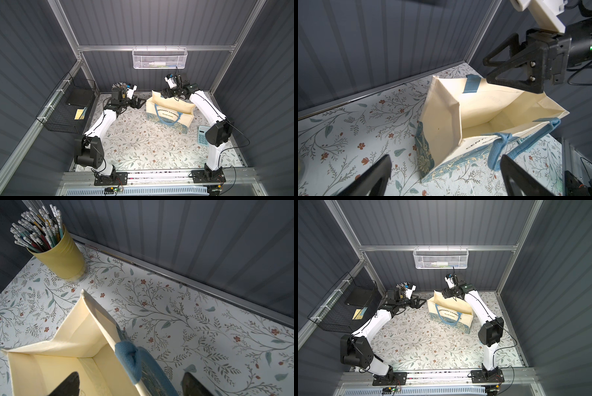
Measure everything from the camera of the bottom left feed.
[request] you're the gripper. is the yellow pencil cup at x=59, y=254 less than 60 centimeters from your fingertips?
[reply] yes
